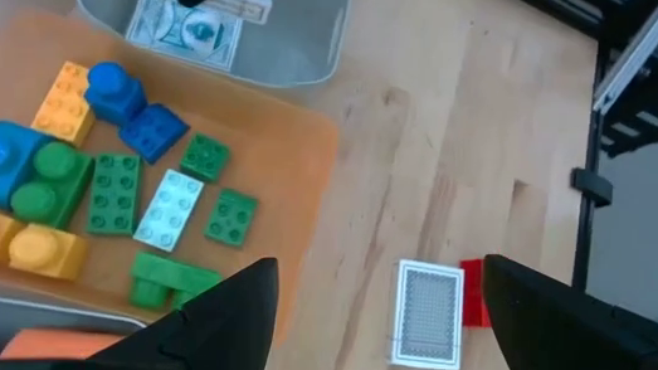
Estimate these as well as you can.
**which one is more distant pixel (615, 359) or pixel (94, 204)**
Pixel (94, 204)

**distance from camera to pixel (156, 47)? (in millimetres)**
Approx. 361 millimeters

**Is pixel (578, 4) farther from the camera than pixel (179, 131)?**
Yes

